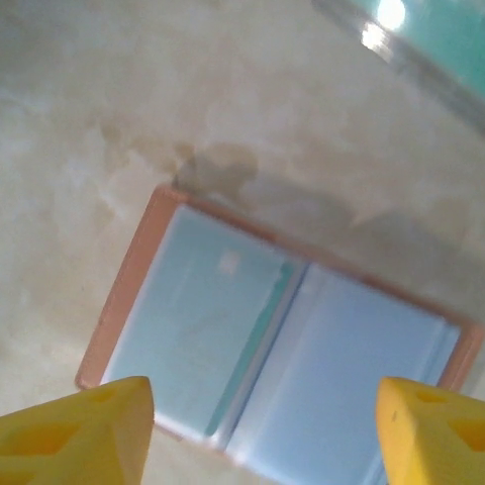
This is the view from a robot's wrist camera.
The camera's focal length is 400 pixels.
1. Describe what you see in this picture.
A blurry view past two yellow gripper fingers shows a brown-edged object with two pale panels side by side on a mottled beige surface, with part of a shiny green object in the top right corner.
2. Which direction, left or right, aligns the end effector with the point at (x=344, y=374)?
Right.
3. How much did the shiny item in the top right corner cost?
I can't tell its price from the photo.
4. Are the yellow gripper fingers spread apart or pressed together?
Spread apart
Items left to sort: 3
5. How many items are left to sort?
There are 3 items left to sort.
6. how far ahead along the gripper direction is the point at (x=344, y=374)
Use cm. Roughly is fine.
6 centimetres.
